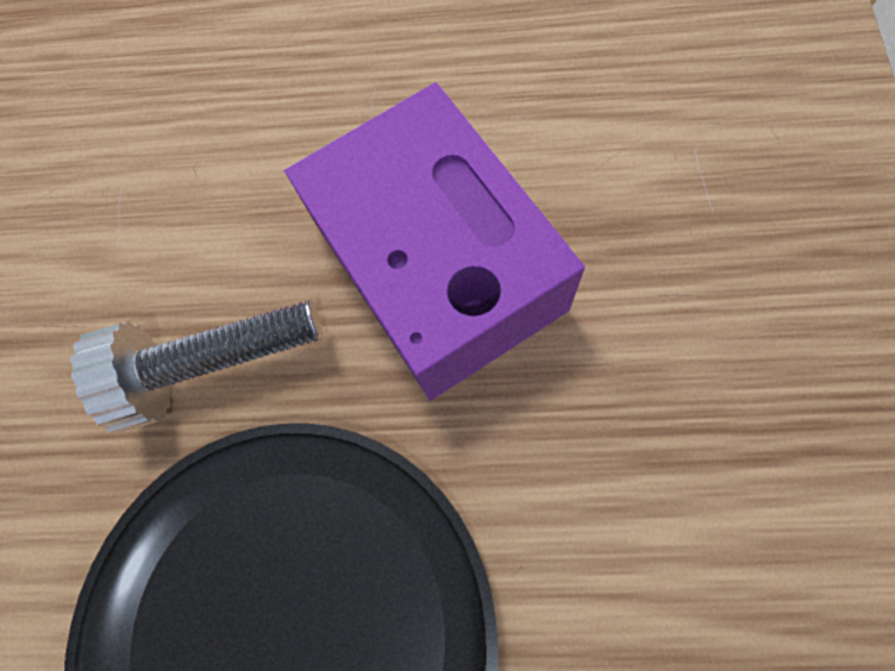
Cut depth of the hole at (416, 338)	4 mm
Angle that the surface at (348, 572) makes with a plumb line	90 degrees
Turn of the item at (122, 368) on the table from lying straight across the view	16 degrees
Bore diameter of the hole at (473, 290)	22 mm
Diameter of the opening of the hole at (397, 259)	9 mm
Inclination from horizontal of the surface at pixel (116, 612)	23 degrees
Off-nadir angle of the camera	18 degrees
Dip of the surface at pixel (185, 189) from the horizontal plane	0 degrees
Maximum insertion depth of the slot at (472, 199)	4 mm
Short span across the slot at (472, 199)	17 mm
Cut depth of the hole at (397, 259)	7 mm
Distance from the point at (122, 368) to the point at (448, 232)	151 mm
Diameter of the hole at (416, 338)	5 mm
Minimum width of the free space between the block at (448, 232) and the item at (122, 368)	21 mm
